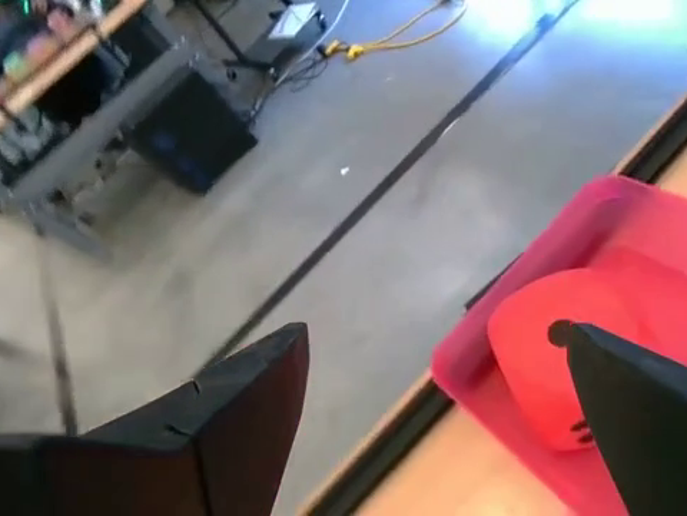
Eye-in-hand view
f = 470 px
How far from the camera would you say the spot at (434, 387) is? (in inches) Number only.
13.9

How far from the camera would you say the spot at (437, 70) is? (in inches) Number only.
89.7

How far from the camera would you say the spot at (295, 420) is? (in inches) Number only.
3.9

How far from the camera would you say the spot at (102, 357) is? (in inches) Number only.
88.2

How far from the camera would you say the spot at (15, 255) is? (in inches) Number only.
138.9

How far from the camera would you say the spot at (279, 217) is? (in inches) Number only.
86.7

